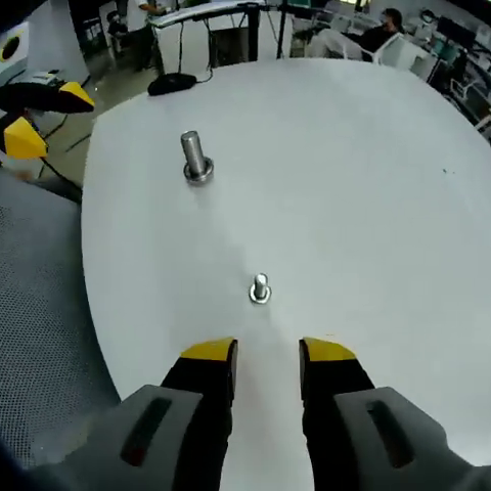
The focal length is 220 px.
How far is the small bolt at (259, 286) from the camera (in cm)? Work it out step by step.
Actual size ≈ 2.9 cm
Edges: (259, 273), (259, 303)
Size in pixels = 303 - 273 = 30 px
Distance = focal length · actual size / size in pixels = 220 · 2.9 / 30 = 21.3 cm
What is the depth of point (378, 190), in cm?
25.1
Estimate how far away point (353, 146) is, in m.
0.28
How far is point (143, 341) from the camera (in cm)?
17.9
